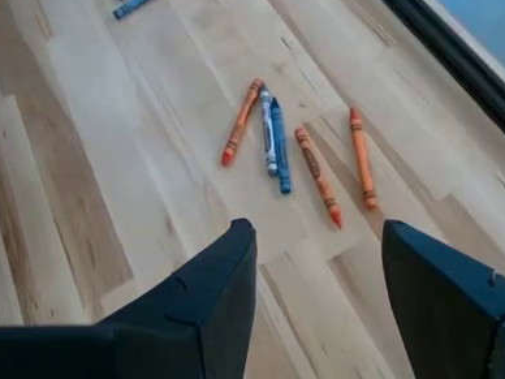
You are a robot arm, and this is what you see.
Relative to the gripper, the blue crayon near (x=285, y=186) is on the left.
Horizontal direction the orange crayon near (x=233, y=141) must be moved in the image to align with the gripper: right.
